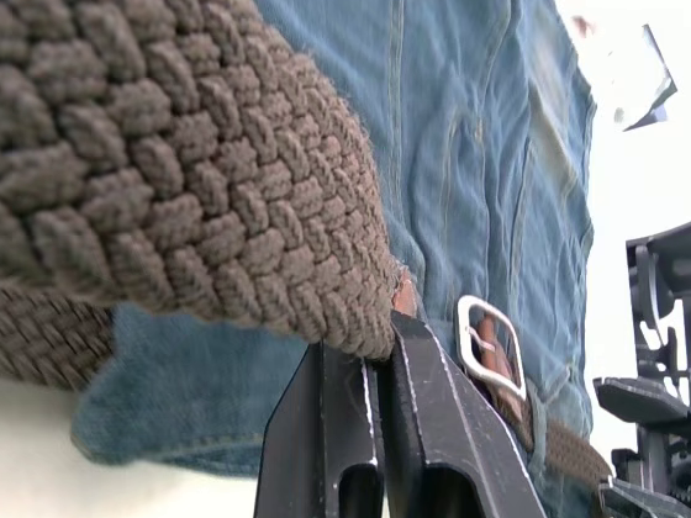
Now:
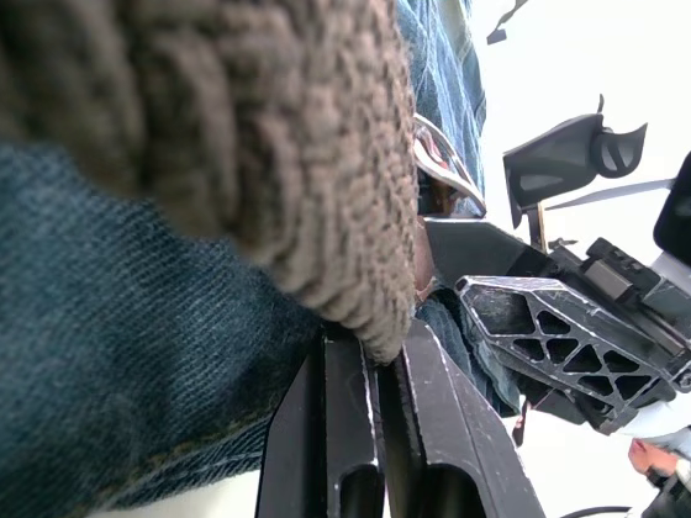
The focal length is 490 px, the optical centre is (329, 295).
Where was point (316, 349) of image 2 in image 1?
on the gripper
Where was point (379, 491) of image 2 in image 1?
on the gripper
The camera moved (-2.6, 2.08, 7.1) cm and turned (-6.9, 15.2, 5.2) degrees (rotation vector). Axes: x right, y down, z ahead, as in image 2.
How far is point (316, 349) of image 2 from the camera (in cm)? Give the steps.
Same point in image 1: it moves with the camera, so can't triangulate
Depth: about 8.1 cm
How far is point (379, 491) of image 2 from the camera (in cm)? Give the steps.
Same point in image 1: it moves with the camera, so can't triangulate
Depth: about 6.0 cm
